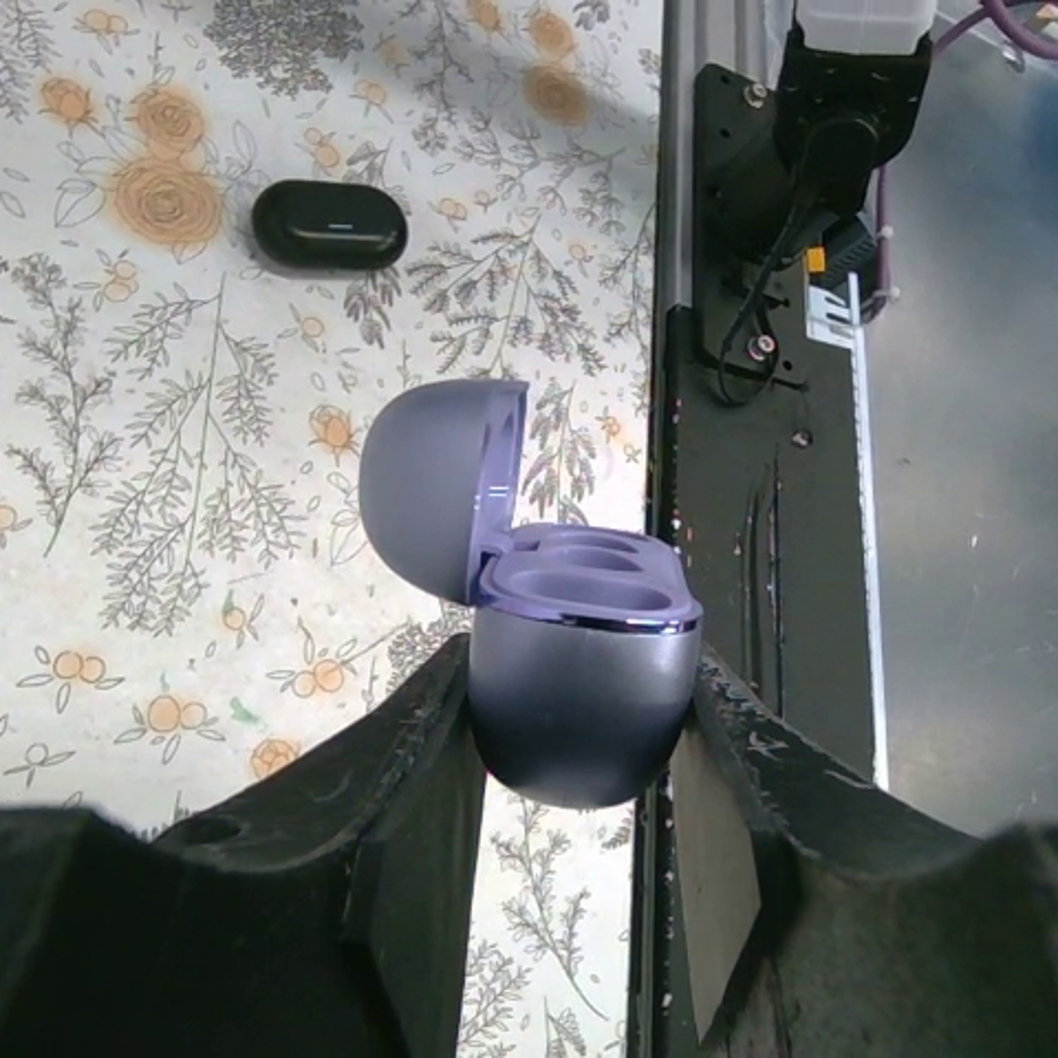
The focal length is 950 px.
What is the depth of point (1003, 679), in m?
0.539
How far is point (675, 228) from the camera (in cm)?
52.4
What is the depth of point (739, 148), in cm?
51.1
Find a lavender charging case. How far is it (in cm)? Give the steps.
Location: (589, 616)
Endpoints: (438, 383), (646, 786)
Apparent size = √((646 - 438)² + (786 - 383)²) = 454 px
Physical size ≈ 5.4 cm
Depth = focal length · physical size / apparent size = 950 · 5.4 / 454 = 11.3 cm
